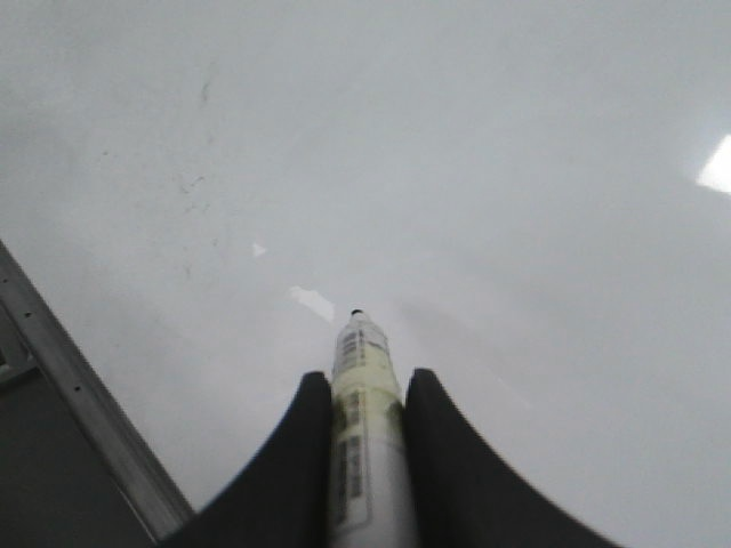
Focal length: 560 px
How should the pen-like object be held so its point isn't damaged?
Grip its body gently, avoiding the tip
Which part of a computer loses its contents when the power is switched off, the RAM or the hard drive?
The RAM
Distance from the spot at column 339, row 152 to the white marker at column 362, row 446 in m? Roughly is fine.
~0.19 metres
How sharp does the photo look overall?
The photo is rather soft and blurry, with little fine detail.
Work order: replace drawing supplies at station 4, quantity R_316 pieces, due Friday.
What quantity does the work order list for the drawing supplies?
R_316 pieces
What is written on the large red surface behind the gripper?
The surface is white, not red
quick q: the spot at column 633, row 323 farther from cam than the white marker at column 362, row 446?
yes
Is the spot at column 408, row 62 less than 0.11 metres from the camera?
no
